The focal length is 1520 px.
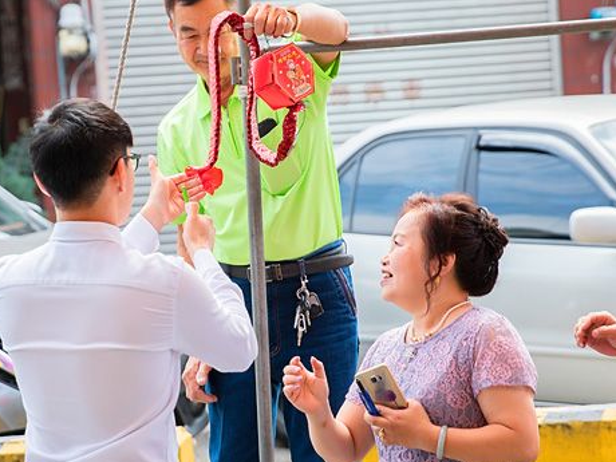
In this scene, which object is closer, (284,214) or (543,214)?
(284,214)

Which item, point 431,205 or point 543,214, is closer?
point 431,205

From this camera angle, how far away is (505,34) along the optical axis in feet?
11.3

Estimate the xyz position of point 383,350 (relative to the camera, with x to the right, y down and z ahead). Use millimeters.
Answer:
(170, 269, 3428)

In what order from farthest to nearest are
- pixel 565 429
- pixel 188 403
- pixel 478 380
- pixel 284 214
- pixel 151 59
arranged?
pixel 151 59, pixel 188 403, pixel 565 429, pixel 284 214, pixel 478 380

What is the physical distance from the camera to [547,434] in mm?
4909

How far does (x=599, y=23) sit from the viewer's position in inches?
131

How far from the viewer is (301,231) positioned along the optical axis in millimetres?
3957

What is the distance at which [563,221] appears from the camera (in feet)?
23.2

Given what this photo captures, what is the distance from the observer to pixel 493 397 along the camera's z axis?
3.15m

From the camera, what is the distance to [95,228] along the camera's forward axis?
3.03 meters

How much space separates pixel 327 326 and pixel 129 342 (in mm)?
1081

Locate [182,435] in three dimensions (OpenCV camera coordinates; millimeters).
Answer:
(-412, 675, 4970)

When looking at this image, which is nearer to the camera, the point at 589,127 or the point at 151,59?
the point at 589,127

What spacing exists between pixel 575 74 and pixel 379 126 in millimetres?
7066

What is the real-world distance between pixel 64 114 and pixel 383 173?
4.84m

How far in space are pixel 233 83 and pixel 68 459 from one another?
40.1 inches

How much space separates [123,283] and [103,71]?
37.1 feet

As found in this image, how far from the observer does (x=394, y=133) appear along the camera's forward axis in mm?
7853

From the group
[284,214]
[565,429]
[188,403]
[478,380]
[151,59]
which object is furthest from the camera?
[151,59]

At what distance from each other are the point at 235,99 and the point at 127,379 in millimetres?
1087

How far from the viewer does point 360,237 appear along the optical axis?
7.63m

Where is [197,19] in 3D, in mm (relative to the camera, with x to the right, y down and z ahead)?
(-284, -543, 3901)
